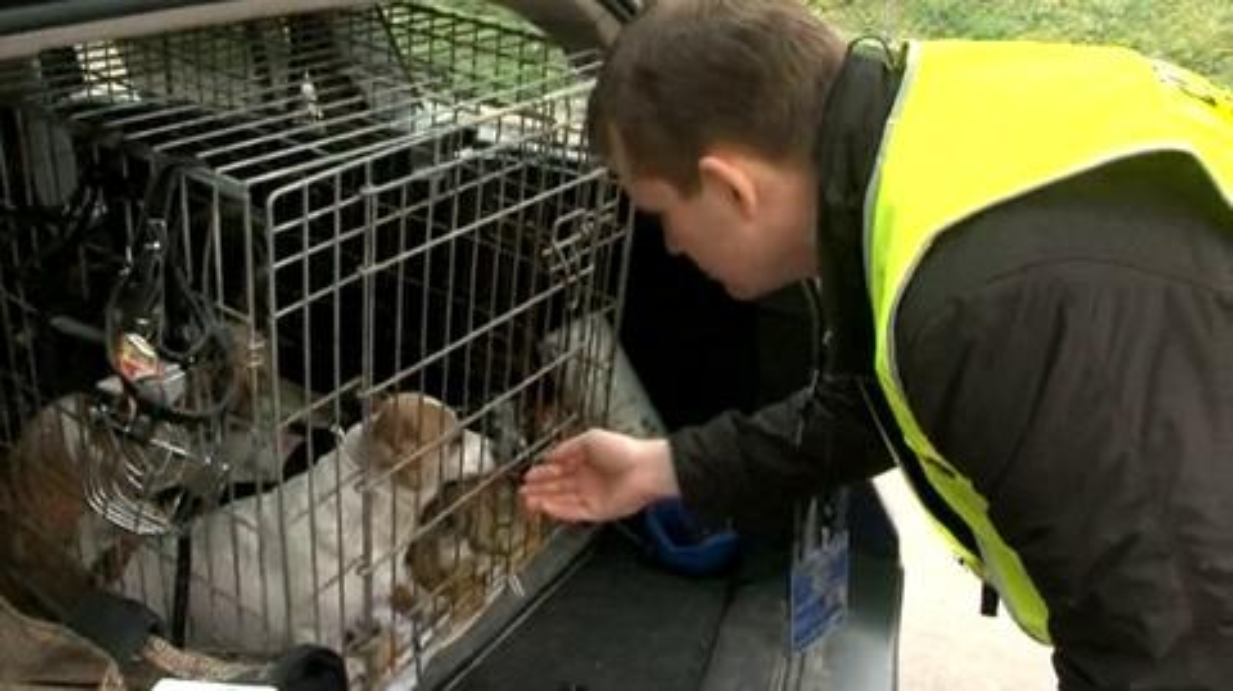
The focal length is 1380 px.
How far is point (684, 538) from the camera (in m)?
1.392
